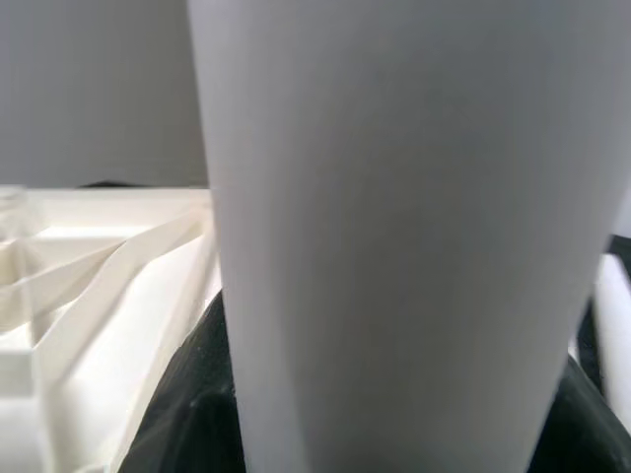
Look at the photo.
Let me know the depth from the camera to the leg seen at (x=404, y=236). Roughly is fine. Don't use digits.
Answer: five centimetres
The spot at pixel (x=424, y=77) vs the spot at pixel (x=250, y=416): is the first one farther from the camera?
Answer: nope
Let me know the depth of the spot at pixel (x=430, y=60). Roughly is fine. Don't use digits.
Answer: four centimetres
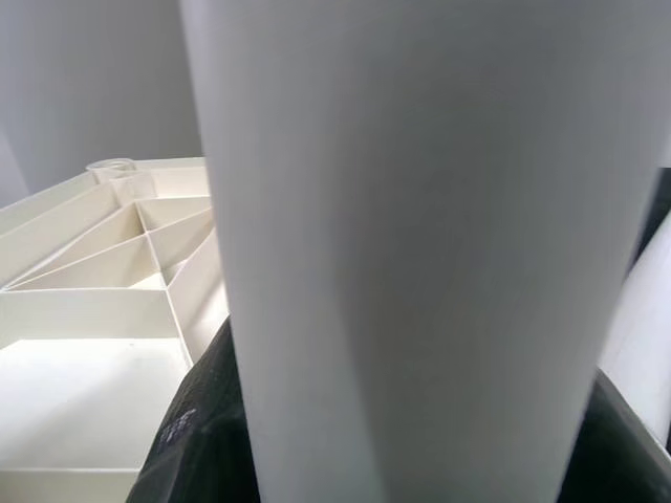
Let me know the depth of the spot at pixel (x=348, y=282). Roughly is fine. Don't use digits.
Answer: five centimetres
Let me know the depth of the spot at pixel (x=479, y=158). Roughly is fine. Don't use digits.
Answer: four centimetres
